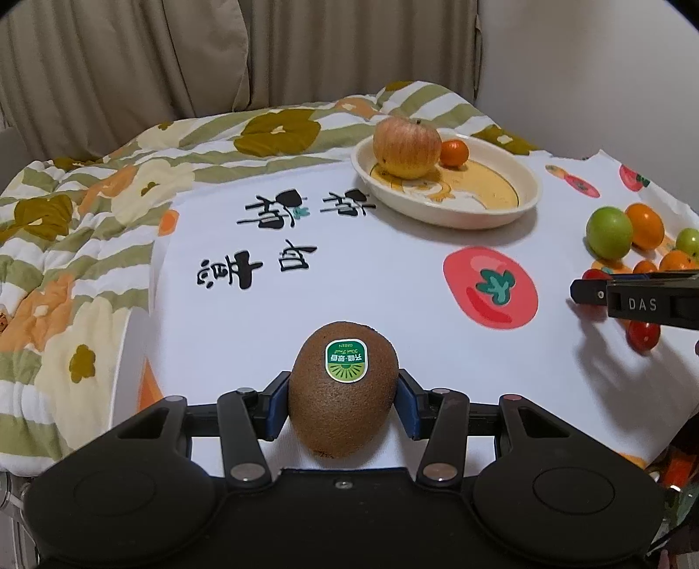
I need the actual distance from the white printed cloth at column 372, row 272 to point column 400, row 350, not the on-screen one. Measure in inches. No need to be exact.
3 inches.

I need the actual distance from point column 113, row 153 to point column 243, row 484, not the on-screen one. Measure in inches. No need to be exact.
58 inches.

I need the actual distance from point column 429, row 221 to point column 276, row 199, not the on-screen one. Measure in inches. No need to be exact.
6 inches.

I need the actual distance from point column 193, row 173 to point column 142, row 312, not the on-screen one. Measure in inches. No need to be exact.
26 inches.

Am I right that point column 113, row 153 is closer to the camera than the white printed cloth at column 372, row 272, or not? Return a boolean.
False

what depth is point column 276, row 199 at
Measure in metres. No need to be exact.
0.32 metres.

